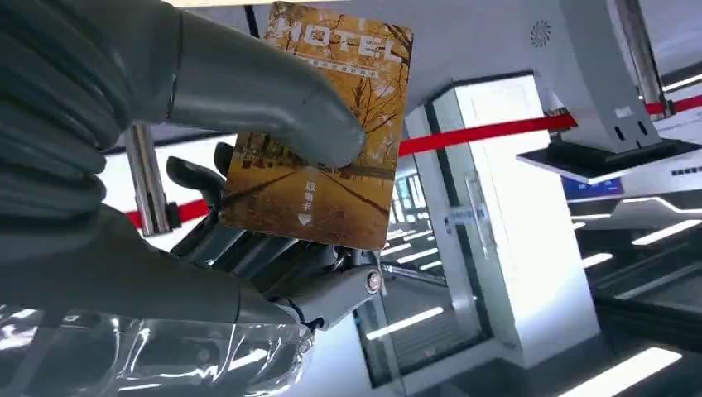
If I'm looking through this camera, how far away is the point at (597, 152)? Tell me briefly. The camera is 1.15 metres from the point at (597, 152).
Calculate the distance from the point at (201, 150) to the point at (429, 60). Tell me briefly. That's roughly 1.92 metres.
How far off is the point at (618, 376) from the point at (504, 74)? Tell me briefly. It comes to 2.75 metres.
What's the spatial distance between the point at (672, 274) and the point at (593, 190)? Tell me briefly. It comes to 3.34 metres.
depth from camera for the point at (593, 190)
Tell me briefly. Close to 8.22 metres.
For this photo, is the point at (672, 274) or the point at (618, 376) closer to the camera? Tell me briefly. The closer one is the point at (618, 376).
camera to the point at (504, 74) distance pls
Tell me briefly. Close to 3.51 metres.
